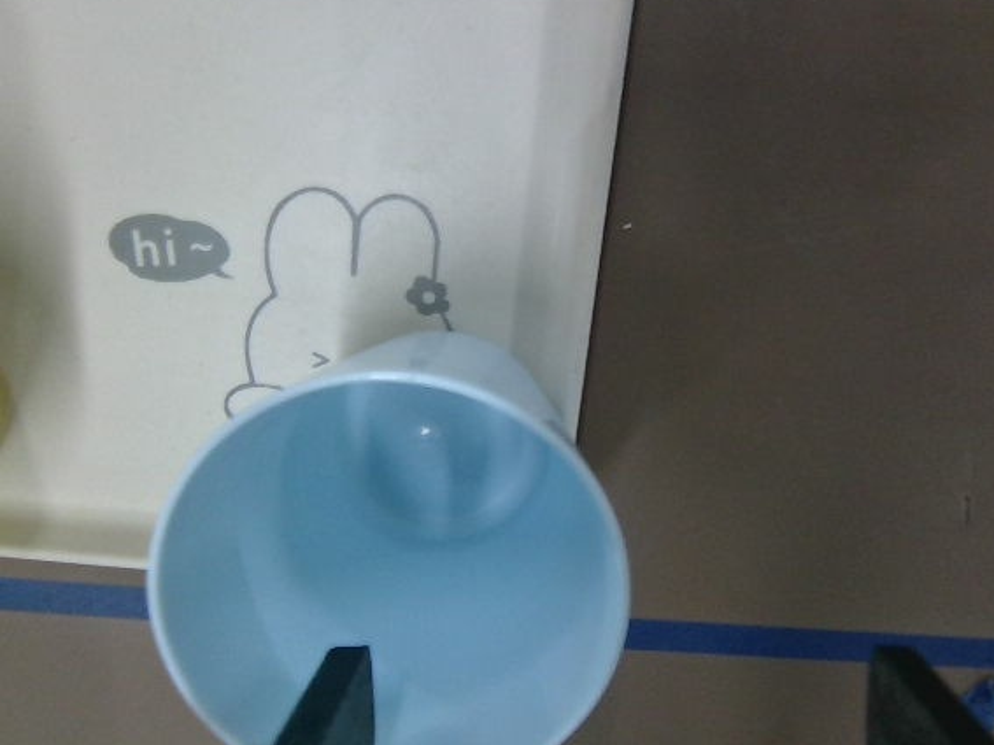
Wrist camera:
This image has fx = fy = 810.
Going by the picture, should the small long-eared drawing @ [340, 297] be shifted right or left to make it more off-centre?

Left.

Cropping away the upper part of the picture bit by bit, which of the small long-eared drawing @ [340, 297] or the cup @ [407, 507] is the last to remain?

The cup.

